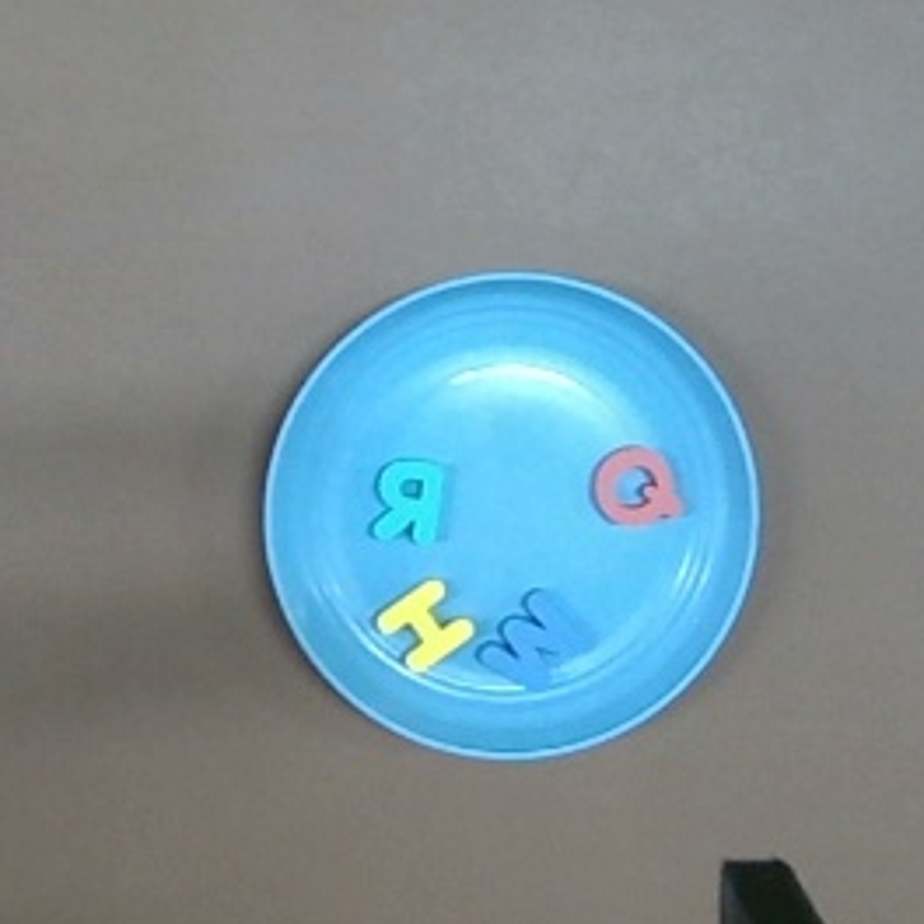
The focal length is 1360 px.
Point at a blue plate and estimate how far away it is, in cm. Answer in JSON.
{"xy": [512, 481], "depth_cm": 55.8}
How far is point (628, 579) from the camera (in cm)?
56.1
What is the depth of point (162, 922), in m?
0.58
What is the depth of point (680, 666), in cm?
55.0
